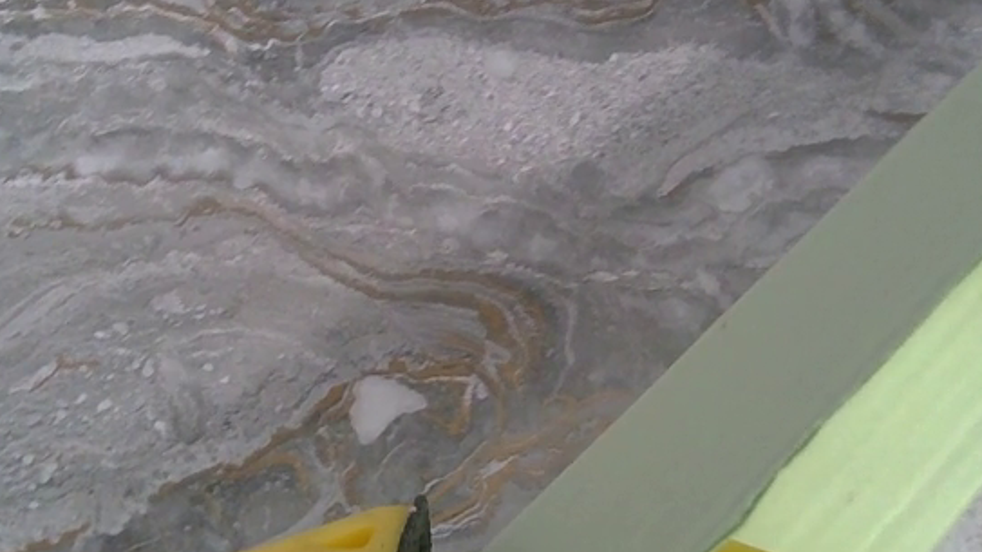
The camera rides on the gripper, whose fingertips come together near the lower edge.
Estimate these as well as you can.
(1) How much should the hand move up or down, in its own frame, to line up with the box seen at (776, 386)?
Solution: up: 0.021m
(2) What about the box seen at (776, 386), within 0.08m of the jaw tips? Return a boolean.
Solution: true
